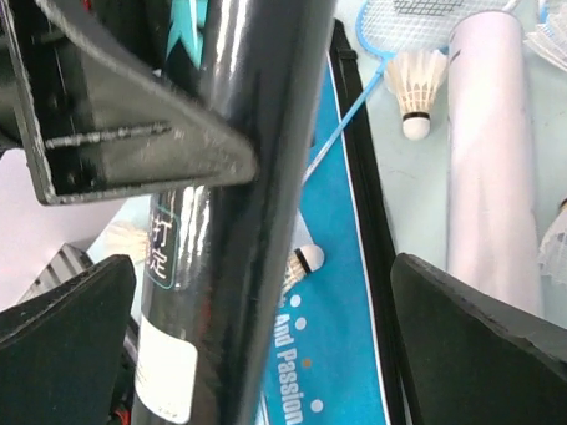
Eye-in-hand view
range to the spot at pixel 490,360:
88 millimeters
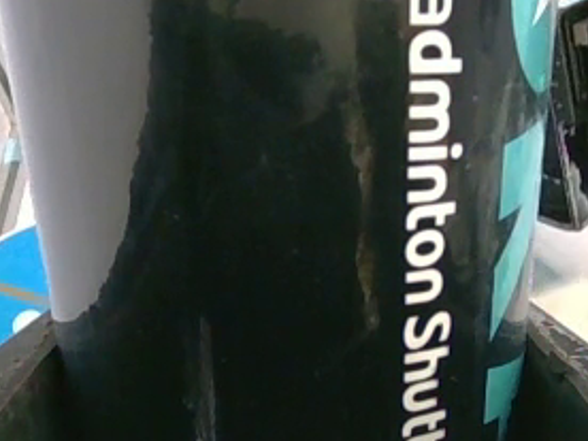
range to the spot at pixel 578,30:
342 millimeters
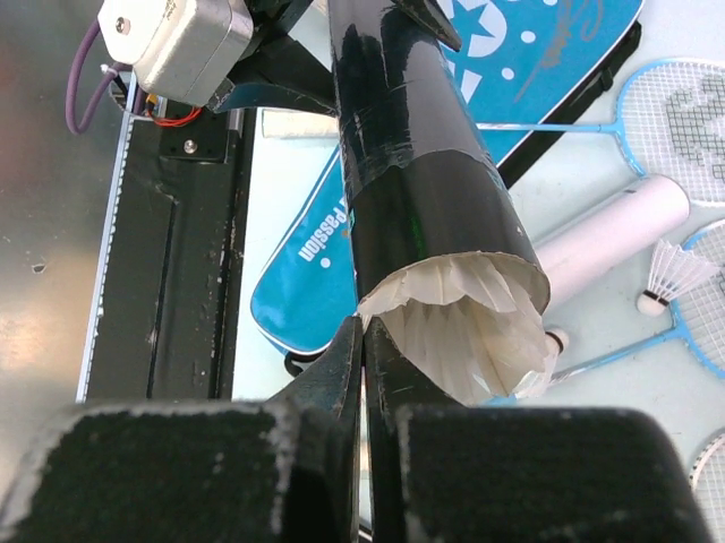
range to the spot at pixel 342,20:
242 millimeters
